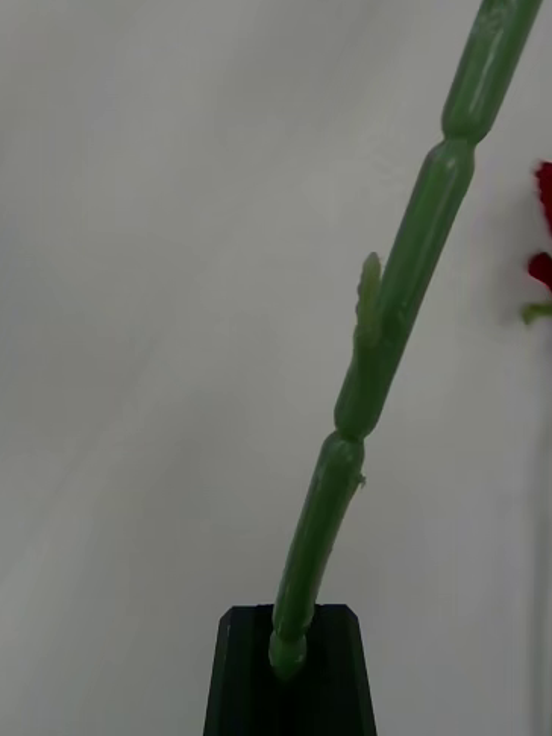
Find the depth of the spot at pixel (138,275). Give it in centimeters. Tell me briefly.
The distance between the lens and the spot at pixel (138,275) is 32.2 centimeters.

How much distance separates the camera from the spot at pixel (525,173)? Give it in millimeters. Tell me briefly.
The spot at pixel (525,173) lies at roughly 247 millimeters from the camera.

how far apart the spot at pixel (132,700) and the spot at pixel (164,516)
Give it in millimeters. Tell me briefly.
Between the spot at pixel (132,700) and the spot at pixel (164,516), the distance is 86 millimeters.

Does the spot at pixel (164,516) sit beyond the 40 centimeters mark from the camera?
Nope

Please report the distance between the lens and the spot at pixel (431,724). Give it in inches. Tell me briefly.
The camera sees the spot at pixel (431,724) at a depth of 9.4 inches.

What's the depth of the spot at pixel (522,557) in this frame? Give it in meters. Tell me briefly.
The spot at pixel (522,557) appears at a camera distance of 0.232 meters.

